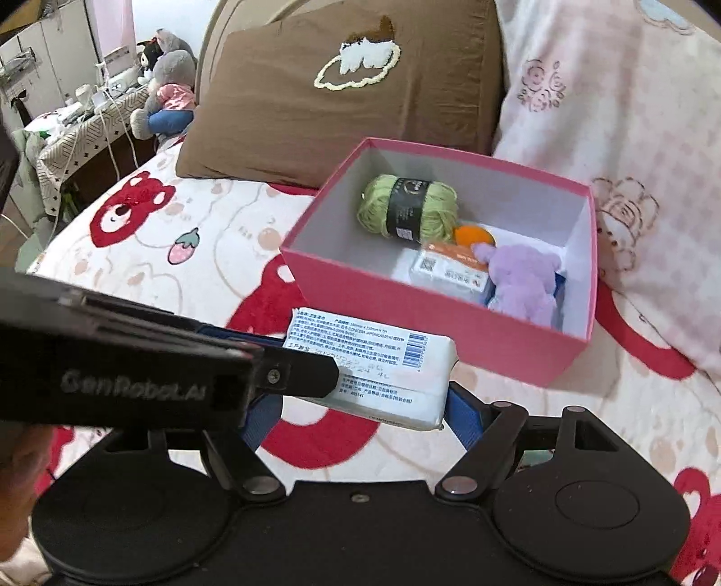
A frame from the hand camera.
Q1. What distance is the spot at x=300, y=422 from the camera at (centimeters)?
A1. Around 32.2 centimetres

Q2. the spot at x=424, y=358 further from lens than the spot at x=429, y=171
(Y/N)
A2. N

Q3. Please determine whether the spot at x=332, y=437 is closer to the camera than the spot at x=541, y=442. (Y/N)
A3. N

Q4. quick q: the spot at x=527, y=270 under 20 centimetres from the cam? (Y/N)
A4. N

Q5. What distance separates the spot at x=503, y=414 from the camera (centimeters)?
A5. Around 8.6 centimetres

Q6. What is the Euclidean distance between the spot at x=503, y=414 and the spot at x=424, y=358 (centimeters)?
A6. Around 4.6 centimetres

